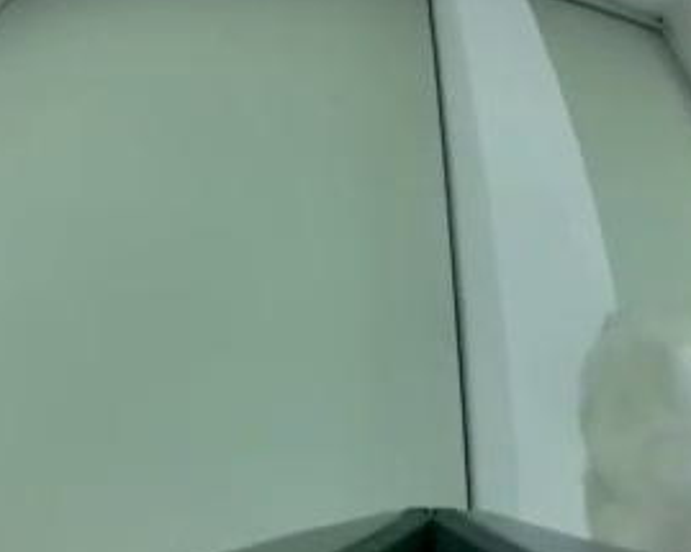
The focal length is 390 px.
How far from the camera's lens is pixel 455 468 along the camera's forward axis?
1.804 ft

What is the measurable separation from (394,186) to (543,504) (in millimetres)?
630

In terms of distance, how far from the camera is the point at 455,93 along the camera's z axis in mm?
821

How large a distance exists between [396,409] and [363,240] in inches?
12.32

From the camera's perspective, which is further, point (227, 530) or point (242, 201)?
point (242, 201)

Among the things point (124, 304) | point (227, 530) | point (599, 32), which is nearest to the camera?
point (227, 530)

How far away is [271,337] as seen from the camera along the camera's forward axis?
24.90 inches

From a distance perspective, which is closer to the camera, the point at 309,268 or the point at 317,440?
the point at 317,440

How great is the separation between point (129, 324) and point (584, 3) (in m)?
1.838

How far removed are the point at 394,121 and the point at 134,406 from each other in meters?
0.754

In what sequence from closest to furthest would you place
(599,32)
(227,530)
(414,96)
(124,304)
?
(227,530)
(124,304)
(414,96)
(599,32)

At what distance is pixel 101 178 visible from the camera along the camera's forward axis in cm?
75.2

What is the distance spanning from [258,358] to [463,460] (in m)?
0.370

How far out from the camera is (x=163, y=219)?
2.353 ft

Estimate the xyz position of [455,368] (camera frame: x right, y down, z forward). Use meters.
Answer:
(0.185, 0.157, 0.624)

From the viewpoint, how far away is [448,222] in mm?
757

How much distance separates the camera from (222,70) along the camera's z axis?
0.903 metres

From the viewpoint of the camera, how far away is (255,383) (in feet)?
1.961

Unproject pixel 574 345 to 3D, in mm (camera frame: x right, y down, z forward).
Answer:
(323, 96, 480)

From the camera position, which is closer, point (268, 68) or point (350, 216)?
point (350, 216)

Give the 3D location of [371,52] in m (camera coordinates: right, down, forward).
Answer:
(0.046, -0.586, 0.964)

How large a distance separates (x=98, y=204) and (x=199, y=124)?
0.850 feet

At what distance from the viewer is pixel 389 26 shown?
1021 millimetres
